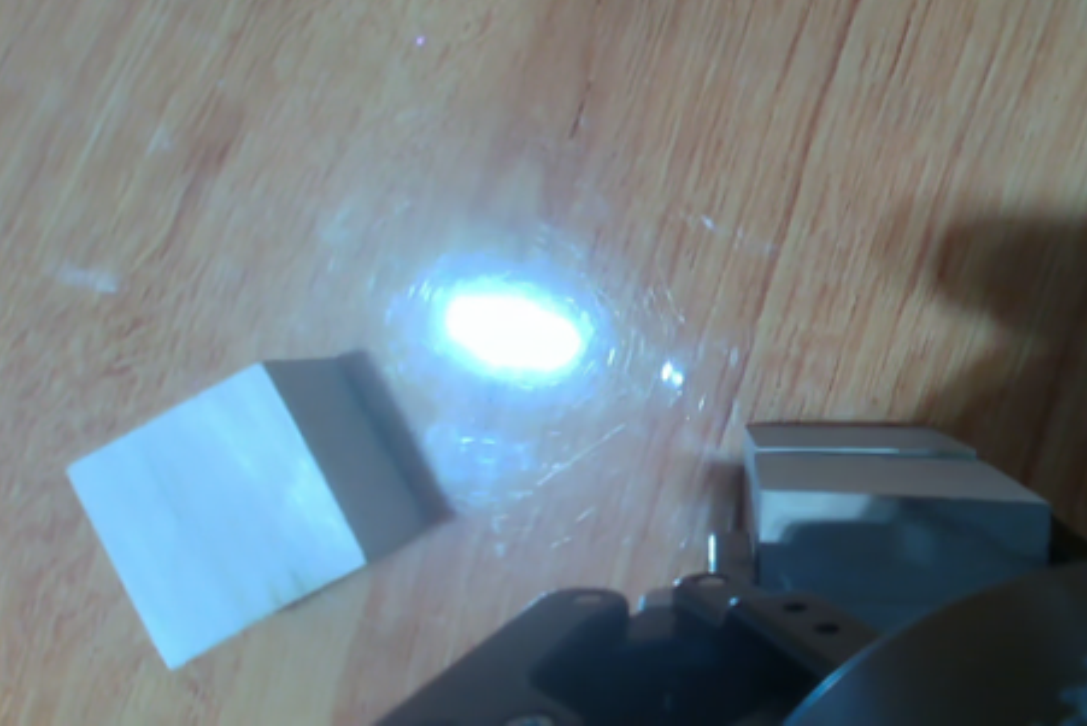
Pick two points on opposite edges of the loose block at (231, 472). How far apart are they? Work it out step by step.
Actual span: about 4.9 cm
Edges: (191, 398), (299, 597)
Apparent span = sqrt((299 - 191)^2 + (597 - 398)^2) = 226 px
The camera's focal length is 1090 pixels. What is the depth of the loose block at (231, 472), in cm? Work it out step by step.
Distance from the camera = focal length * actual span / apparent span = 1090 * 4.9 / 226 = 23.6 cm
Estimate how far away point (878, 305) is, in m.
0.287
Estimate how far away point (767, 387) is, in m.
0.286
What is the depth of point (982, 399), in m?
0.286
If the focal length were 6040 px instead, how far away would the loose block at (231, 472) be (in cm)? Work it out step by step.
Distance from the camera = focal length * actual span / apparent span = 6040 * 4.9 / 226 = 131.0 cm
